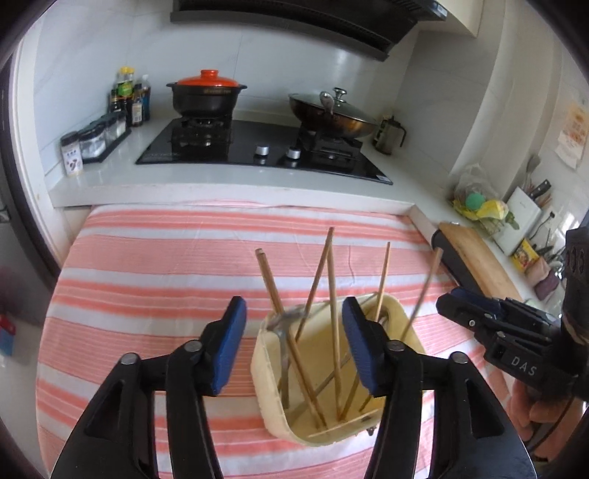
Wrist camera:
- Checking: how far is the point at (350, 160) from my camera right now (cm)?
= 72.3
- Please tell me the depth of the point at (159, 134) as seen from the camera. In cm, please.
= 58.3
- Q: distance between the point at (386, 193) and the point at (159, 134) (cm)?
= 73.1
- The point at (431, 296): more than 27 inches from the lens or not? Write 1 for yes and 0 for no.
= 0
